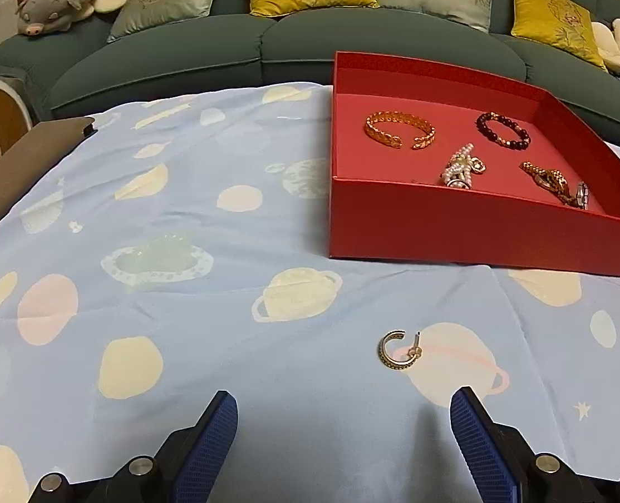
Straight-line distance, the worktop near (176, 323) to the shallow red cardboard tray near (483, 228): 6.2 inches.
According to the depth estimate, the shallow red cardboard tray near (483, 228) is 6.1 inches from the camera.
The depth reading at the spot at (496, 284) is 6.6 inches.
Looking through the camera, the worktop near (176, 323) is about 6.1 inches away.
